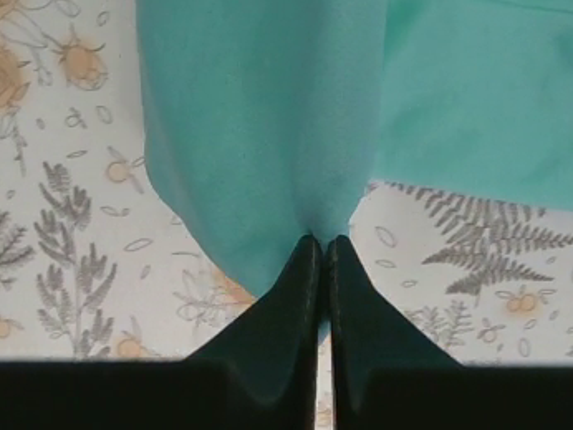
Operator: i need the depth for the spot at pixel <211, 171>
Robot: Around 6.5 inches.
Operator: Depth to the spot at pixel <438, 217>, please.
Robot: Around 11.3 inches.
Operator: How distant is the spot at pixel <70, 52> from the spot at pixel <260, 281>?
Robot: Around 6.0 inches.
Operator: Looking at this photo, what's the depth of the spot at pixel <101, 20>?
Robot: Around 10.3 inches.
